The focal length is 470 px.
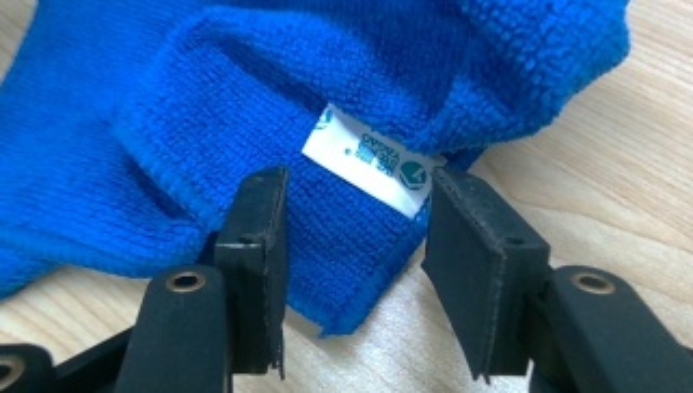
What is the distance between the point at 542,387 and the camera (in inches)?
2.64

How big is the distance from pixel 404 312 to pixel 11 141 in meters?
0.125

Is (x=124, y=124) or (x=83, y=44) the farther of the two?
(x=83, y=44)

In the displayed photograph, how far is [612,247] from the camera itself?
12.4cm

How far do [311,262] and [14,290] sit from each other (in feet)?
0.272

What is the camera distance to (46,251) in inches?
4.59

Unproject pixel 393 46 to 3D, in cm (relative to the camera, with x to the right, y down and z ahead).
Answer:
(1.2, -3.9, 12.1)

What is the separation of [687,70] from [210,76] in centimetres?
14.5

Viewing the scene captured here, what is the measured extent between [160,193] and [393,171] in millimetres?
57

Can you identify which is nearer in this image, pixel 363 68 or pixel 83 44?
pixel 363 68

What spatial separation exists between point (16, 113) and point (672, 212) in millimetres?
192

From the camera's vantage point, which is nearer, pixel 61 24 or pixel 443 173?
pixel 443 173

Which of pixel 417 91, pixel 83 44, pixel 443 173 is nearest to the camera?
pixel 443 173

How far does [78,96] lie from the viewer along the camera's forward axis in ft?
0.465

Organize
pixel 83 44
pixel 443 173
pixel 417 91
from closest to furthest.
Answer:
pixel 443 173
pixel 417 91
pixel 83 44

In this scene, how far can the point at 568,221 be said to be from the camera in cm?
12.7

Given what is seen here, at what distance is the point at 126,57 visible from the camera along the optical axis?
14.6 cm

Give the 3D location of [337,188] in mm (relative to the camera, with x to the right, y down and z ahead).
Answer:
(-2, -2, 116)

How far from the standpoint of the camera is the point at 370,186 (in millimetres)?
120

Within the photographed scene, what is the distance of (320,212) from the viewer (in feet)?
0.364

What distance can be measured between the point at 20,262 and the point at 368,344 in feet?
0.302

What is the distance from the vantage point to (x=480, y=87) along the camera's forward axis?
0.333 ft

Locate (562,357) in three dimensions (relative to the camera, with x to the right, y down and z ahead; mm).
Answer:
(28, 21, 64)
